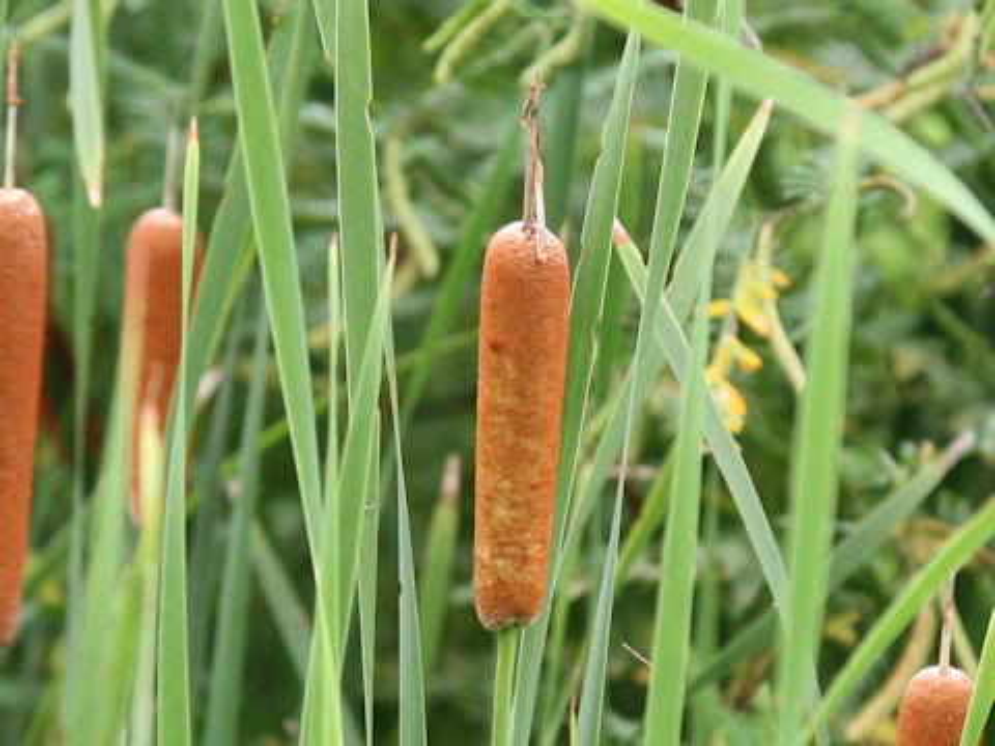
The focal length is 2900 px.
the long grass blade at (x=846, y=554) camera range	119.0 centimeters
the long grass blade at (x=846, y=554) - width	1.3 centimeters
